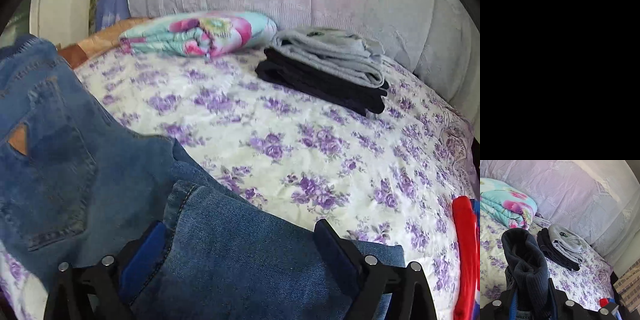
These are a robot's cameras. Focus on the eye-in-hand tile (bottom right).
How much farther into the scene does the point at 571,275 lie than the point at 489,241 in mm? Answer: roughly 328 millimetres
In this picture, how far from the camera is the point at 538,190 in mm? Answer: roughly 832 millimetres
Farther one, the point at 485,250 or the point at 595,304? Answer: the point at 595,304
Estimate the camera's range to the point at 509,199. [mm] Answer: roughly 512 millimetres
Need depth of the point at 534,203 from the camera. [mm] Answer: roughly 812 millimetres
